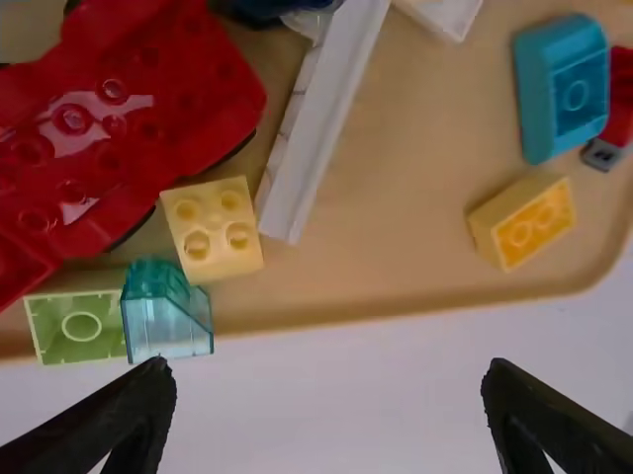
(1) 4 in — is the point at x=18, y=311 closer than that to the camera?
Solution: No
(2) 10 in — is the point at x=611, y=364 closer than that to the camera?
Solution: No
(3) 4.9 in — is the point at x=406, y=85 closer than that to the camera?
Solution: No
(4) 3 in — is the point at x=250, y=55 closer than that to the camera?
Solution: No
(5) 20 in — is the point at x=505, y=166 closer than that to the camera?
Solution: Yes
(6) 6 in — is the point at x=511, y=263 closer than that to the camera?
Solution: No
